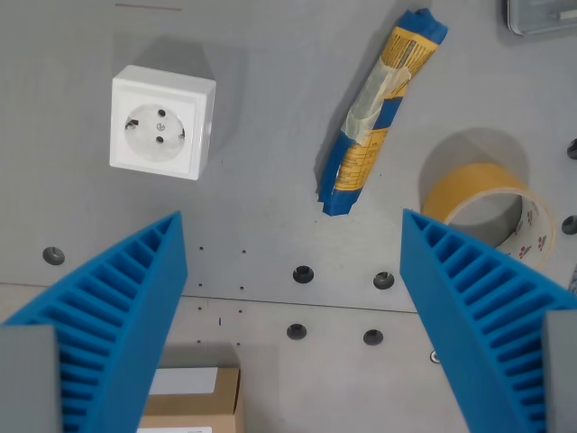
Locate the tape roll with one point. column 491, row 203
How far off is point column 246, row 33 from whoever took this picture in cm? 38.6 cm from the camera.
At which pixel can you see the grey worktop, and how far away, in cm? column 261, row 117, 41.2 cm
Can you see whether point column 213, row 405 or point column 486, row 178 is farther from the camera? Point column 213, row 405, by depth.
Looking at this photo, what's the depth of the white wall socket in cm? I'd estimate 37.9 cm.
